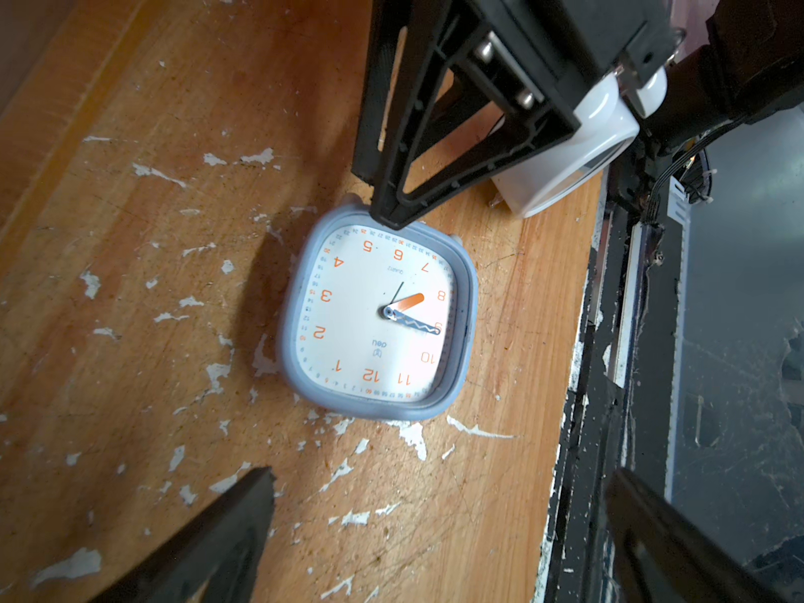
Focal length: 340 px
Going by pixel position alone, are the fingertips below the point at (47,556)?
No.
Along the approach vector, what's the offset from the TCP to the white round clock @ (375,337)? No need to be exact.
Approximately 0.07 meters.
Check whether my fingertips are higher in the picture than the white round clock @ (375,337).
No.
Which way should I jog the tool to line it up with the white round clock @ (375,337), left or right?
Left.
